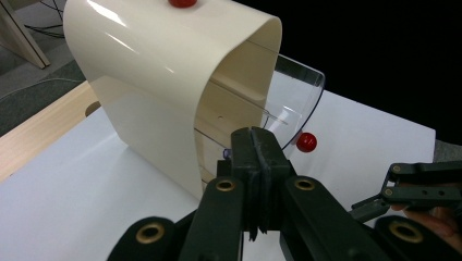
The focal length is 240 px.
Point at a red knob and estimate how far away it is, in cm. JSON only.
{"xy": [306, 143], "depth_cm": 19.6}
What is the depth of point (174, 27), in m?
0.165
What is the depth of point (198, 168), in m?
0.211
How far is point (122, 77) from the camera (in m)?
0.188
